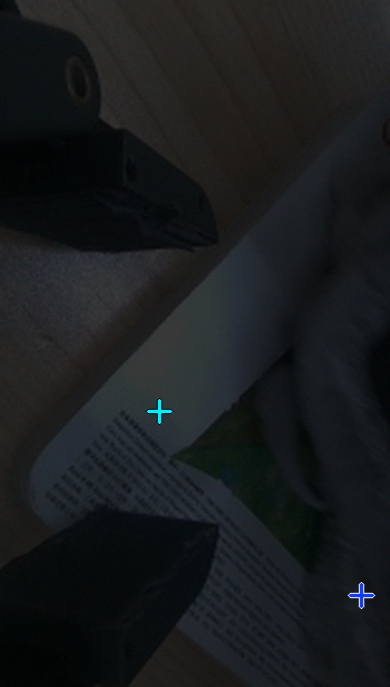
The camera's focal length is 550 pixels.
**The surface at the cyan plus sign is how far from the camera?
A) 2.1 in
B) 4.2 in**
B) 4.2 in

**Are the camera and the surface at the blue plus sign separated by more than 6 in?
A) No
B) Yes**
A) No

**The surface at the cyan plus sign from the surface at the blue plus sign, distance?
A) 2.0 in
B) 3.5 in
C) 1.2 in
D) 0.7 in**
A) 2.0 in

